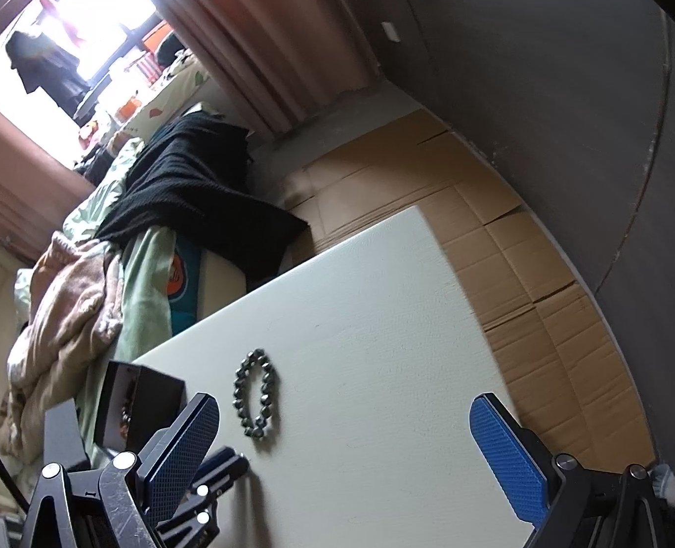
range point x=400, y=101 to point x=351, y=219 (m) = 0.706
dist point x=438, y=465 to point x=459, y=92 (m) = 0.912
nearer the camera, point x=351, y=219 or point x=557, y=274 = point x=557, y=274
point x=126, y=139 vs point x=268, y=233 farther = point x=126, y=139
